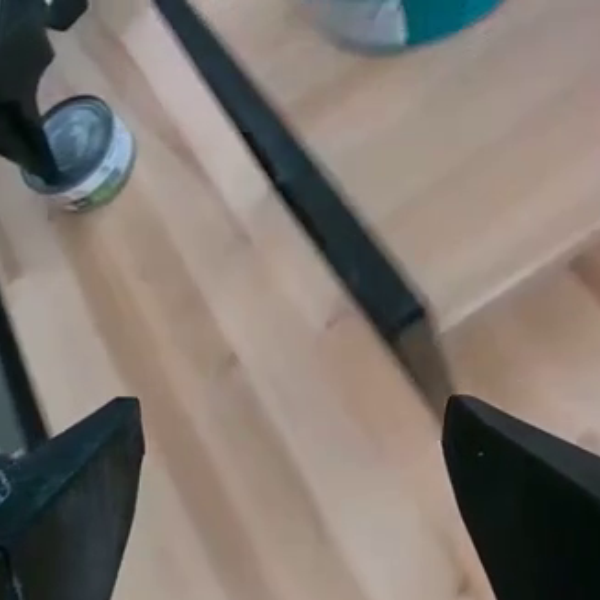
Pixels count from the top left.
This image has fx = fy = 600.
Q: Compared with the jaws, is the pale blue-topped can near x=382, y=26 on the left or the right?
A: right
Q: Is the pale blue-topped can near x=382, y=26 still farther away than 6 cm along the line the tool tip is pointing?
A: Yes.
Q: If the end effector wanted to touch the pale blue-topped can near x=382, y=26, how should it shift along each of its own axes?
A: Right 3.7 cm, up 8.1 cm, forward 13.9 cm.
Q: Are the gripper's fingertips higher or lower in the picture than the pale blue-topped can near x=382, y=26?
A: Lower.
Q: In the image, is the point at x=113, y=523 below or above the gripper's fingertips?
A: Below.
